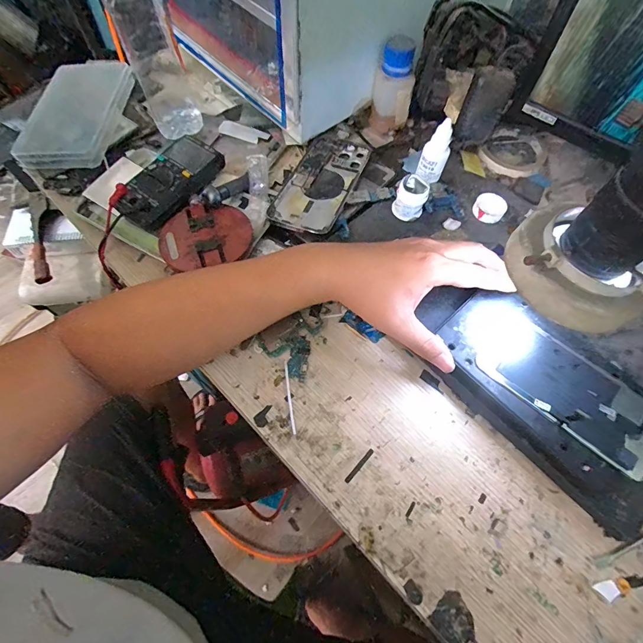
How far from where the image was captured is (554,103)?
1.316 feet

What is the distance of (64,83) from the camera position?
474 millimetres

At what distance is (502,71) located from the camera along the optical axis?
1.221ft

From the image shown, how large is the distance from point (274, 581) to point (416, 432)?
78.2cm

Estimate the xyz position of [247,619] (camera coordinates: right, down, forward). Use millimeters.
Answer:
(-103, 414, 510)

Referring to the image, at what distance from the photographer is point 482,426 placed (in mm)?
344

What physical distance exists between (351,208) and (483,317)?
0.186m

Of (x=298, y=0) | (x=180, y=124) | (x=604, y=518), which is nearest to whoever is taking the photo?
(x=604, y=518)

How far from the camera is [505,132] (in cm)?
51.1

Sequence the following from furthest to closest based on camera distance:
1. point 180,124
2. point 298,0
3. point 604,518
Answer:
point 180,124 → point 298,0 → point 604,518

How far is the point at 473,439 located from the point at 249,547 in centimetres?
80.4

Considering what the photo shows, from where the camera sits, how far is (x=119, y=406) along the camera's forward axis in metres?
0.527

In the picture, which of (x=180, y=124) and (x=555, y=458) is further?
(x=180, y=124)

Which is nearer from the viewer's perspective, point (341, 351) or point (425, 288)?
point (425, 288)

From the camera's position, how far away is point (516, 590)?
28.9cm

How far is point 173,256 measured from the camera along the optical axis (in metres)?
0.380

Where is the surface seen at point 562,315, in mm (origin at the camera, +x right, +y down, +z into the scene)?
(156, -4, 238)

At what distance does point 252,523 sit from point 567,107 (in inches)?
40.52

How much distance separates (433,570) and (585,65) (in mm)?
485

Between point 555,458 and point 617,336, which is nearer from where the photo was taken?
point 555,458

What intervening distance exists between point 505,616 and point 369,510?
123 mm

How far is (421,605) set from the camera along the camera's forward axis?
0.283 m

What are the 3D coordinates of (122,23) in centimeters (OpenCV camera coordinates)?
(-21.0, -31.4, 38.7)
